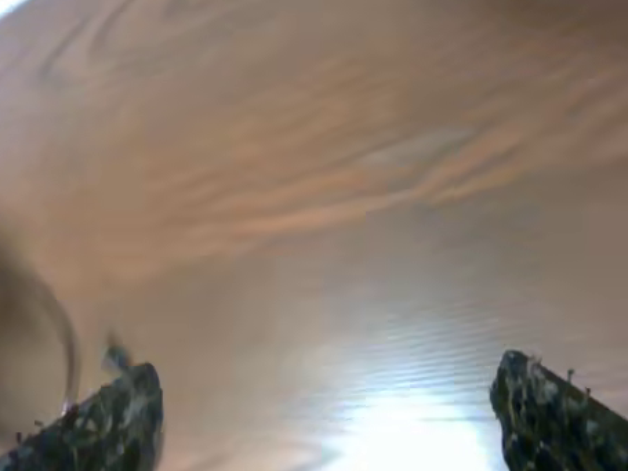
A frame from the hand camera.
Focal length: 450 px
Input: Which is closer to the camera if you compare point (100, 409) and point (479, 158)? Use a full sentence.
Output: From the camera's viewpoint, the closer of point (100, 409) and point (479, 158) is point (100, 409).
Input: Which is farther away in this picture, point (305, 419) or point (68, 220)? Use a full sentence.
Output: Comparing point (305, 419) with point (68, 220), the object at greater depth is point (68, 220).
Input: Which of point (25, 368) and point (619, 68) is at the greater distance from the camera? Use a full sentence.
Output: Of point (25, 368) and point (619, 68), the one farther from the camera is point (25, 368).
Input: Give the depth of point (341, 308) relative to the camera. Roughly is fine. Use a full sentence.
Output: In camera coordinates, point (341, 308) has a depth of 367 mm.
